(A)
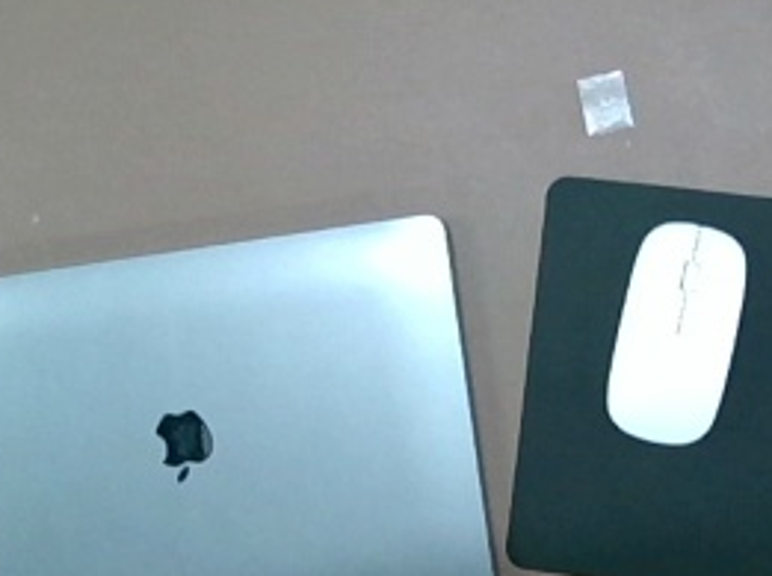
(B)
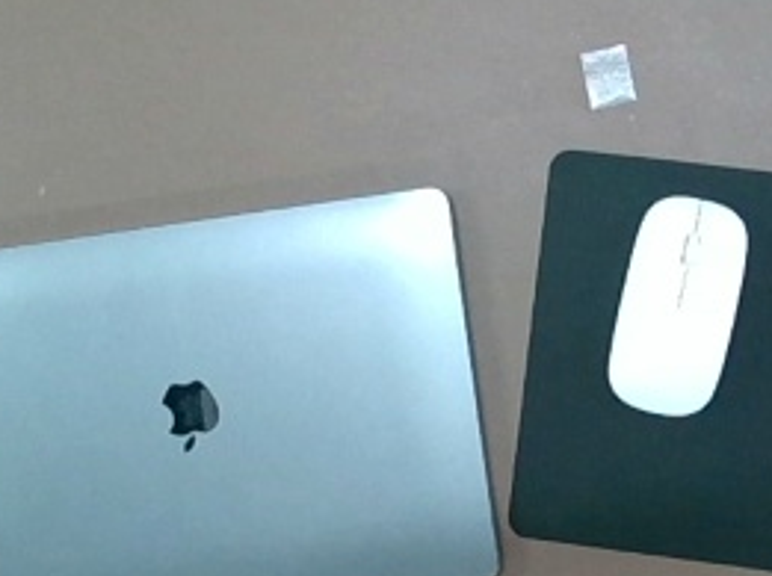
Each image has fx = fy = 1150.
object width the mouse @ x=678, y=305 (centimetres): 5.9
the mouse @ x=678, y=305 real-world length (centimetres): 11.1
